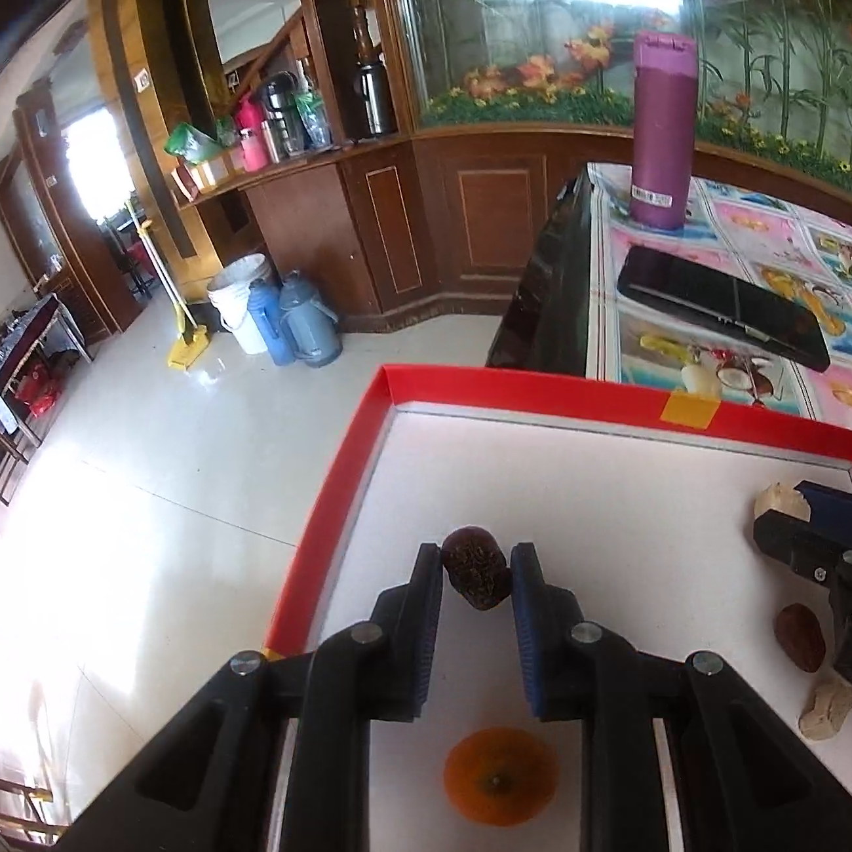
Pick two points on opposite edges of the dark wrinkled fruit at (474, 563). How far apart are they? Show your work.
Physical size ≈ 2.7 cm
Edges: (457, 528), (496, 606)
Size in pixels = sqrt((496 - 457)^2 + (606 - 528)^2) = 87 px
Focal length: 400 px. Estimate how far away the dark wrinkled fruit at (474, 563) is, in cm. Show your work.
Depth = focal length * physical size / size in pixels = 400 * 2.7 / 87 = 12.4 cm
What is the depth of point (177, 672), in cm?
80.0
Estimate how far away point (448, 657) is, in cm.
12.3
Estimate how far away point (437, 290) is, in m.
1.48
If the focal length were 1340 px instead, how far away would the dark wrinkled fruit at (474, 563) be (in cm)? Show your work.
Depth = focal length * physical size / size in pixels = 1340 * 2.7 / 87 = 41.6 cm
